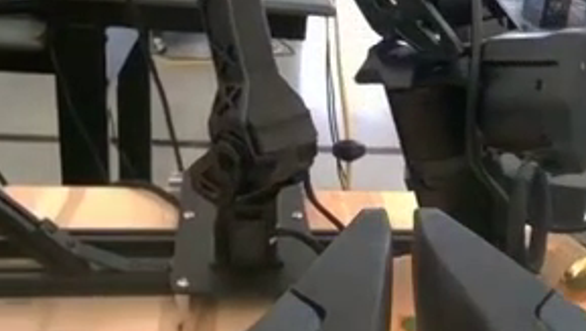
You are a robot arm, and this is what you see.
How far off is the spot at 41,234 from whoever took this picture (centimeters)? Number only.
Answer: 54.3
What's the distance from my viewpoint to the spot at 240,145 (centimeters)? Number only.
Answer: 51.8
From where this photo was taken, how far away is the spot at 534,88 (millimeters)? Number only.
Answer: 342
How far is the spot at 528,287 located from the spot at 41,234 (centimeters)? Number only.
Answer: 52.2
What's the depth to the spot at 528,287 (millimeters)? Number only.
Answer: 74
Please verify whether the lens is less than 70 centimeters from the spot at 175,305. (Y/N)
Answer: Y
